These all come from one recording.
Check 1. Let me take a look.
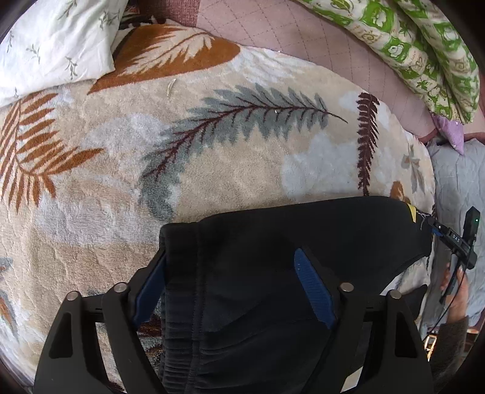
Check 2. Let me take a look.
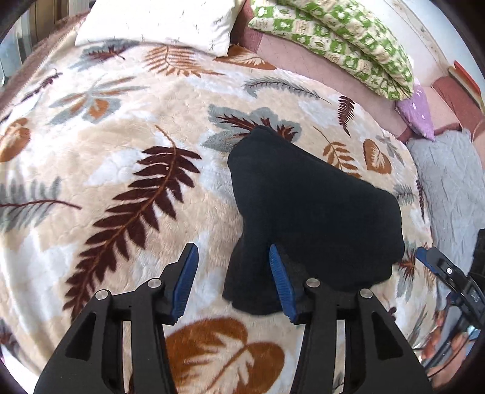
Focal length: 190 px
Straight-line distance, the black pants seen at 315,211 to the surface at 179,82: 27.0 cm.
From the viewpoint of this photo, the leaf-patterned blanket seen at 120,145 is 16.6 cm away.
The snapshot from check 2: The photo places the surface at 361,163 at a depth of 30.7 cm.
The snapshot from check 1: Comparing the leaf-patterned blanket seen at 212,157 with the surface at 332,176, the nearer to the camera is the leaf-patterned blanket seen at 212,157.
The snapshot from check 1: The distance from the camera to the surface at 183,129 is 13.9 cm.
